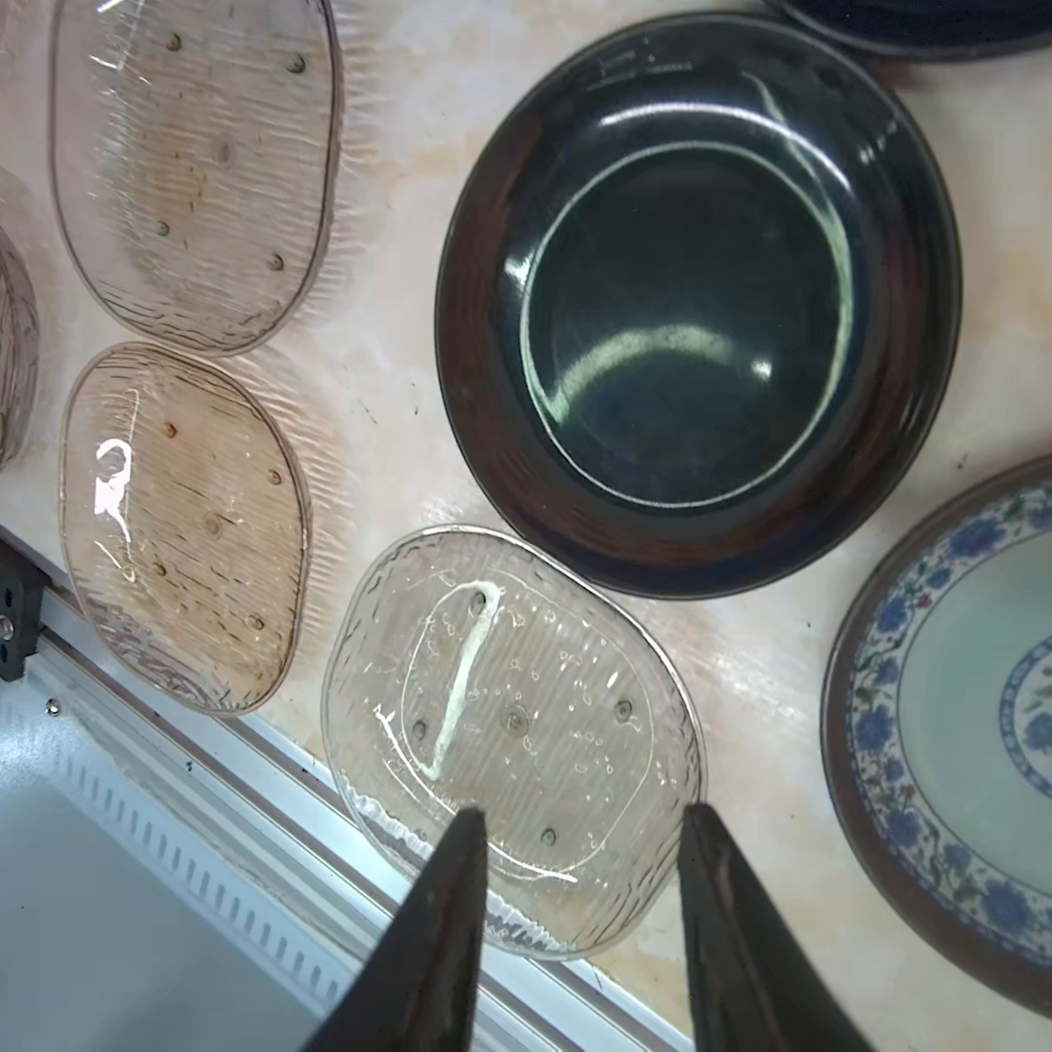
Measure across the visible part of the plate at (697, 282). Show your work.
Actual span ≈ 14.7 cm
Opposite edges: (437, 305), (958, 305)
Span in pixels = 958 − 437 = 521 px
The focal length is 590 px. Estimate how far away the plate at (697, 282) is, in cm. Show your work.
Distance = focal length × actual span ÷ span in pixels = 590 × 14.7 ÷ 521 = 16.6 cm
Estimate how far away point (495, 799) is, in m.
0.239
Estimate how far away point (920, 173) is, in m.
0.141
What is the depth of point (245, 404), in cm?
25.2
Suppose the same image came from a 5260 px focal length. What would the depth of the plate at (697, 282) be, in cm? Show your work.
Distance = focal length × actual span ÷ span in pixels = 5260 × 14.7 ÷ 521 = 148.4 cm
